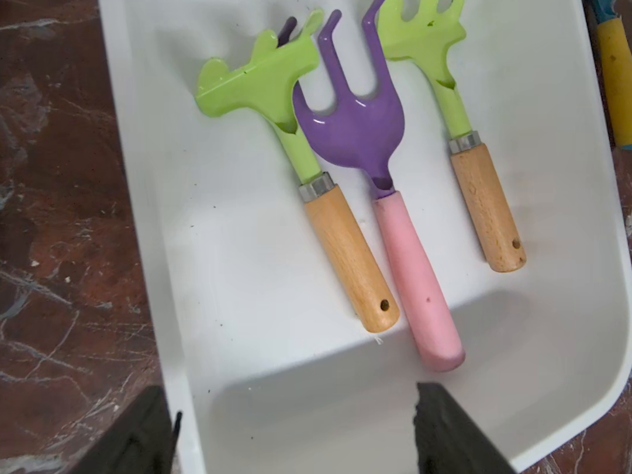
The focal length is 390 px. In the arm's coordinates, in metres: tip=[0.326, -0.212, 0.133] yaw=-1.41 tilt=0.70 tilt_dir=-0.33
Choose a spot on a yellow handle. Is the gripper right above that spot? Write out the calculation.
Yellow handle: at (631, 127)
Spot straight below the gripper: (210, 318)
Offset right in the picture ≈ 0.337 m
Offset up in the picture ≈ 0.122 m
Picture right, in the arm's axes = (cos(yaw), sin(yaw)) = (cos(-1.41), sin(-1.41)) = (0.160, -0.987)
Picture up, in the arm's axes = (-sin(yaw), cos(yaw)) = (0.987, 0.160)
Move = offset right × picture right + offset up × picture up = 0.337 × (0.160, -0.987) + 0.122 × (0.987, 0.160) = (0.174, -0.313) m
New position = tip + move = (0.326, -0.212) + (0.174, -0.313) = (0.500, -0.525) m
Distance to move = √(0.174² + (-0.313)²) = 0.358 m
Lined up (within 0.02 m)? 0.358 ≥ 0.02, so no
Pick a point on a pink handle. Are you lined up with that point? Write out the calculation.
Pink handle: at (421, 294)
Spot straight below the gripper: (210, 318)
Offset right in the picture ≈ 0.117 m
Offset up in the picture ≈ 0.007 m
Picture right, in the arm's axes = (cos(yaw), sin(yaw)) = (cos(-1.41), sin(-1.41)) = (0.160, -0.987)
Picture up, in the arm's axes = (-sin(yaw), cos(yaw)) = (0.987, 0.160)
Move = offset right × picture right + offset up × picture up = 0.117 × (0.160, -0.987) + 0.007 × (0.987, 0.160) = (0.026, -0.114) m
New position = tip + move = (0.326, -0.212) + (0.026, -0.114) = (0.352, -0.326) m
Distance to move = √(0.026² + (-0.114)²) = 0.117 m
Lined up (within 0.02 m)? 0.117 ≥ 0.02, so no
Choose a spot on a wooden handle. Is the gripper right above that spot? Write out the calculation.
Wooden handle: at (331, 217)
Spot straight below the gripper: (210, 318)
Offset right in the picture ≈ 0.061 m
Offset up in the picture ≈ 0.049 m
Picture right, in the arm's axes = (cos(yaw), sin(yaw)) = (cos(-1.41), sin(-1.41)) = (0.160, -0.987)
Picture up, in the arm's axes = (-sin(yaw), cos(yaw)) = (0.987, 0.160)
Move = offset right × picture right + offset up × picture up = 0.061 × (0.160, -0.987) + 0.049 × (0.987, 0.160) = (0.058, -0.052) m
New position = tip + move = (0.326, -0.212) + (0.058, -0.052) = (0.384, -0.264) m
Distance to move = √(0.058² + (-0.052)²) = 0.078 m
Lined up (within 0.02 m)? 0.078 ≥ 0.02, so no
